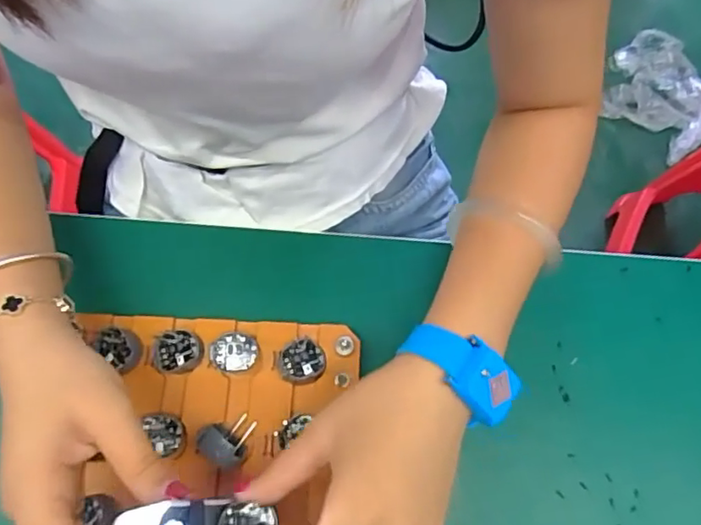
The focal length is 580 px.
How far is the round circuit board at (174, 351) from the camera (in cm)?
36.4
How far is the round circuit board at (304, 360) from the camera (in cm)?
36.6
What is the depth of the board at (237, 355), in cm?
36.6
